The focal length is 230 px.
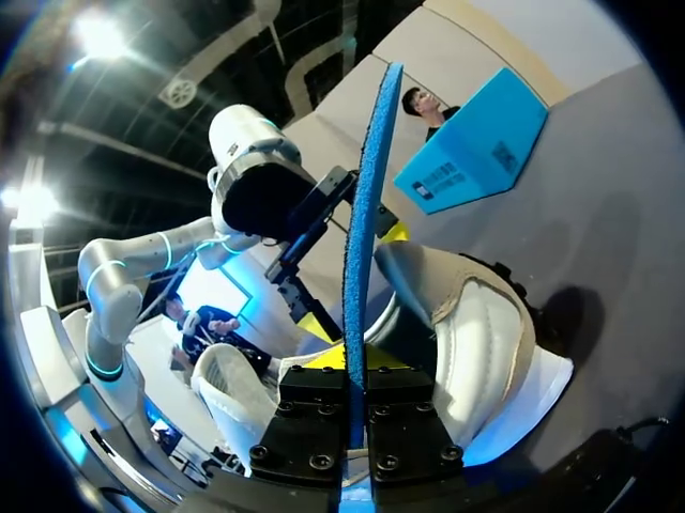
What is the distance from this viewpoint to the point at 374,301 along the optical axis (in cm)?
48.4

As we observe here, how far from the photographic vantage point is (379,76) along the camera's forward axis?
146.2 cm

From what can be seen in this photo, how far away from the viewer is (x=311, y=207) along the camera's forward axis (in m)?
0.191

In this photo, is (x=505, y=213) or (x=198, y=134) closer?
(x=505, y=213)

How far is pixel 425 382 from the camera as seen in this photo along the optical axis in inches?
2.90

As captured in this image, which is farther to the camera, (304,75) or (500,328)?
(304,75)

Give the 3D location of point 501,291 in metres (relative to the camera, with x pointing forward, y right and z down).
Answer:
(0.087, 0.065, 0.013)

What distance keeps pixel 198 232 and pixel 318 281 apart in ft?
4.174

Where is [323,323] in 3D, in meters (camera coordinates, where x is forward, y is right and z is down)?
(0.186, -0.028, 0.051)

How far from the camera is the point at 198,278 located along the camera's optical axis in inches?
66.92

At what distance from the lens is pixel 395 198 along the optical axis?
1727 millimetres

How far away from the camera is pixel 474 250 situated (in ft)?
0.889

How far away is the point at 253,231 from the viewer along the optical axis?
0.181 meters

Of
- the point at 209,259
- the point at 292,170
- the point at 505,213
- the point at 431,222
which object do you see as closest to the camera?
the point at 292,170

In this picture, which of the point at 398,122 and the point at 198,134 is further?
the point at 198,134

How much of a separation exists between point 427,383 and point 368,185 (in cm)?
7.6

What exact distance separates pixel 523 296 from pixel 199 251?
0.744 m

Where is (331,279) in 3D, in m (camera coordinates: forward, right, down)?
(1.737, -0.200, 0.128)

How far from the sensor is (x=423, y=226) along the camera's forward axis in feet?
1.941

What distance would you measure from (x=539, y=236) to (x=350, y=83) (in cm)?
207.6

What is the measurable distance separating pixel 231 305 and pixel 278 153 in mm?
1934

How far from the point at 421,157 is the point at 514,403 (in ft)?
1.406

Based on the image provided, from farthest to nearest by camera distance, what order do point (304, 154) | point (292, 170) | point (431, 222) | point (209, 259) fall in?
point (304, 154), point (209, 259), point (431, 222), point (292, 170)
